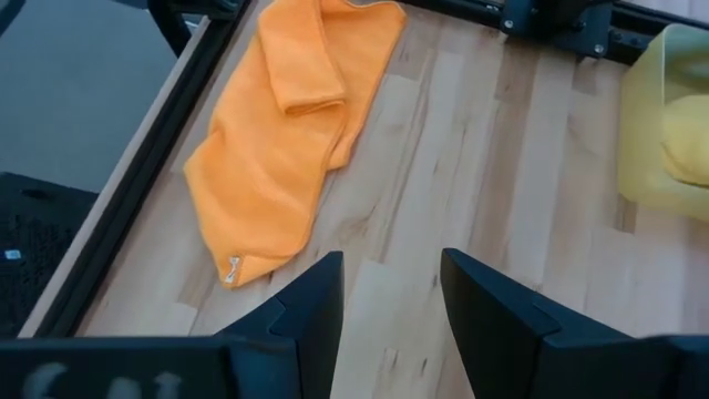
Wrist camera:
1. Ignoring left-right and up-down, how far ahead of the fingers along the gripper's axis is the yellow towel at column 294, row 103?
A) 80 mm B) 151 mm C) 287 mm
C
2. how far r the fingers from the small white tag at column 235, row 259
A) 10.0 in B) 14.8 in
A
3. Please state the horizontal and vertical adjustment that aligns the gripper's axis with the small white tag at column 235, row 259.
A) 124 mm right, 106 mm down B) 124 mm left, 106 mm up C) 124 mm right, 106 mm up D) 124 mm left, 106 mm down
D
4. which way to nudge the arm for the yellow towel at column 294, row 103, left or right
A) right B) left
B
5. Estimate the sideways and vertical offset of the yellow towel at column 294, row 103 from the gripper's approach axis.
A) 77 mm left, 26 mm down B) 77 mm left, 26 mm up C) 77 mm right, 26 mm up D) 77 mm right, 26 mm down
B
